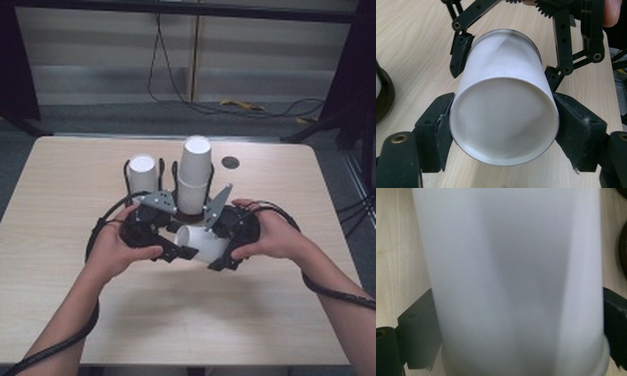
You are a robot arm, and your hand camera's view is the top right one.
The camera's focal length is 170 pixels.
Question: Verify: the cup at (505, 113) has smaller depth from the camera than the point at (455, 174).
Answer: Yes.

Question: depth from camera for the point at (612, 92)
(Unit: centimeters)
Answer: Approximately 30.8 cm.

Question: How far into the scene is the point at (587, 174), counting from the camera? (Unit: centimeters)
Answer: Approximately 21.2 cm.

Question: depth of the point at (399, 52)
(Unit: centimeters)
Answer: Approximately 24.7 cm.

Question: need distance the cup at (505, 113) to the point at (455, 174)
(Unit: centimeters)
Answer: Approximately 13.2 cm.

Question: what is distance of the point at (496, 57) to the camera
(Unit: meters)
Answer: Approximately 0.085 m.

